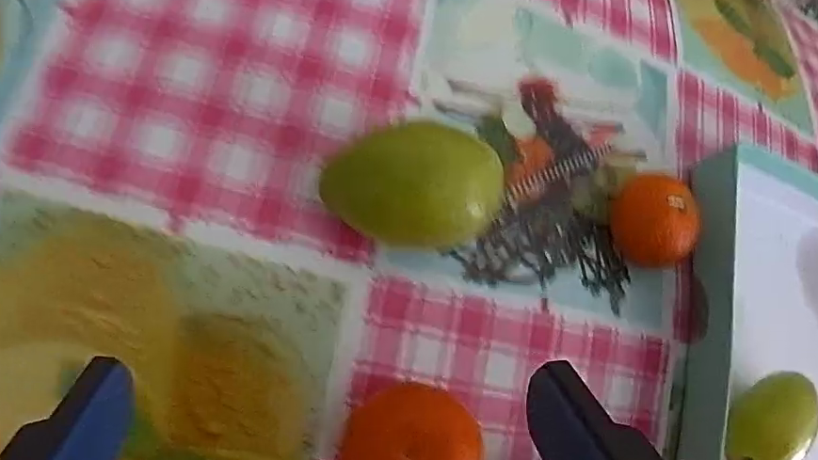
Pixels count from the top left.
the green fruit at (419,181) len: 5.1 cm
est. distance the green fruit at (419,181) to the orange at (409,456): 7.1 cm
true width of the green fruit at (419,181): 3.5 cm
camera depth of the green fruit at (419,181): 15.1 cm
